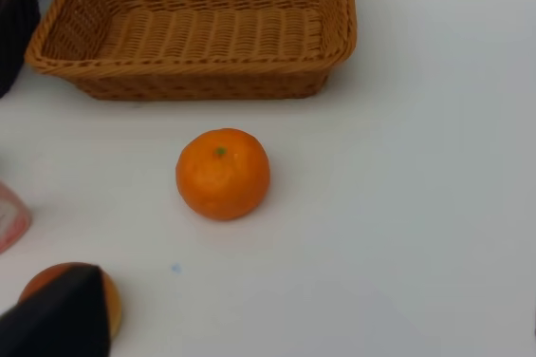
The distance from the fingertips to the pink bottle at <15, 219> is 41 cm.
